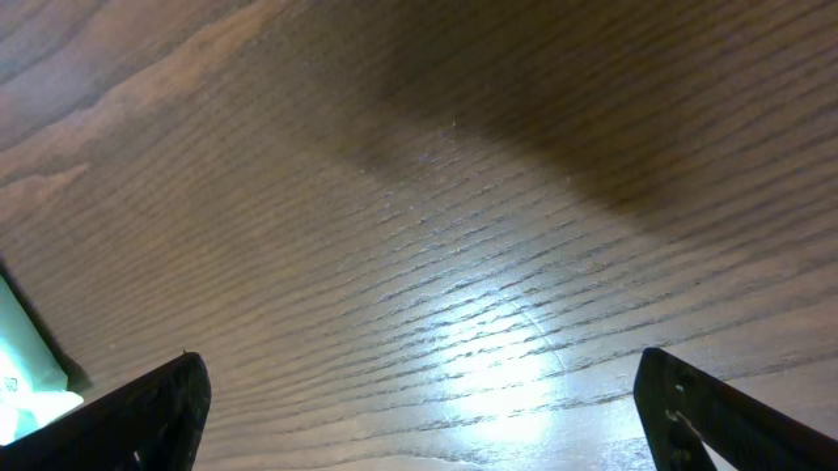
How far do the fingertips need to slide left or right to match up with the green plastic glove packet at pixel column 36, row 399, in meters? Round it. Left 0.19 m
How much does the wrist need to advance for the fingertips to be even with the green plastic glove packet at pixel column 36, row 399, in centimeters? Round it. 9 cm
